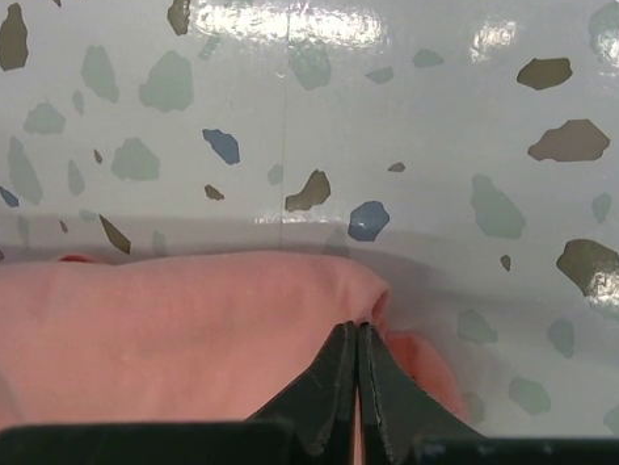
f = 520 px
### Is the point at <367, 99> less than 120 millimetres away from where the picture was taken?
No.

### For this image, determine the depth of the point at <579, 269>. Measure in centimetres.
14.8 centimetres.

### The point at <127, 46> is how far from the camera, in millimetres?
188 millimetres.

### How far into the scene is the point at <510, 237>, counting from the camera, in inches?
6.1 inches.

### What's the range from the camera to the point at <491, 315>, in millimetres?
163 millimetres.

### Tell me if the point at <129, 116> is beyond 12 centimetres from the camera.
Yes.

